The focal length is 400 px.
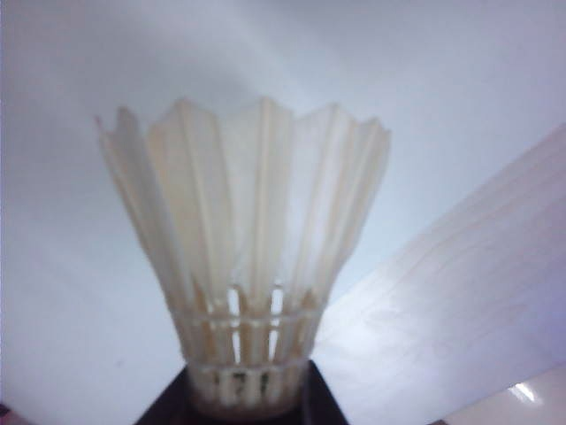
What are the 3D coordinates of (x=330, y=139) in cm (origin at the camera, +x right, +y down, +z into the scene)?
(1.1, -2.1, 11.2)

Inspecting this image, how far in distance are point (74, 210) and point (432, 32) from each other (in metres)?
0.173

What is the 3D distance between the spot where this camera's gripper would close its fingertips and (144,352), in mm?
165

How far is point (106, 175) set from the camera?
18.2 centimetres

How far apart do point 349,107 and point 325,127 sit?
0.129 ft

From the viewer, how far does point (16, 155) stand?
7.38 inches

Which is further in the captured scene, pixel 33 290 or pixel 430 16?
pixel 33 290

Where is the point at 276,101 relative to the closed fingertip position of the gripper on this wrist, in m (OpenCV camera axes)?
(0.004, -0.080, 0.056)

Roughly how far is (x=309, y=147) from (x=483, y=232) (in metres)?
0.087

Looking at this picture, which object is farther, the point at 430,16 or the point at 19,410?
the point at 19,410

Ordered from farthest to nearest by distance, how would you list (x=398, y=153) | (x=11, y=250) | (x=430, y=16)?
(x=11, y=250) > (x=398, y=153) > (x=430, y=16)

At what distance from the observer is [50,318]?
9.36 inches

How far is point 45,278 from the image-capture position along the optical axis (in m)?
0.223

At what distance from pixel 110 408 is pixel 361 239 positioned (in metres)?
0.216

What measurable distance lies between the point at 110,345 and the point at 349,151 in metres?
0.200

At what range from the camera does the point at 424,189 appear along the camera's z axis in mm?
154

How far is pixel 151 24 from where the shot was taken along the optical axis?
0.484 ft

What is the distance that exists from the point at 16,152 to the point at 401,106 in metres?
0.173

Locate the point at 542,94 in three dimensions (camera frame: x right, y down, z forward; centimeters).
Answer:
(8.2, -3.9, 13.2)

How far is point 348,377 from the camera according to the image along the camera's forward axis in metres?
0.271

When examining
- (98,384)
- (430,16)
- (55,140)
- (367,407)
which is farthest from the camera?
(367,407)

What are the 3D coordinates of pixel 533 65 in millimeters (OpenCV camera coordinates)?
(77, -47, 128)

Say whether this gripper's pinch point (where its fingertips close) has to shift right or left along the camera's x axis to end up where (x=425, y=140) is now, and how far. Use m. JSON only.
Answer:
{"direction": "right", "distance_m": 0.058}

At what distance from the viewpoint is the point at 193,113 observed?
12.0cm

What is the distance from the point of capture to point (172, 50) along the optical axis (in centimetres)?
15.0

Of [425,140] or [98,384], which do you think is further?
[98,384]

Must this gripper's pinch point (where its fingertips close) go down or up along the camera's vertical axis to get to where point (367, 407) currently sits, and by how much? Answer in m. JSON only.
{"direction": "down", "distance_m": 0.101}
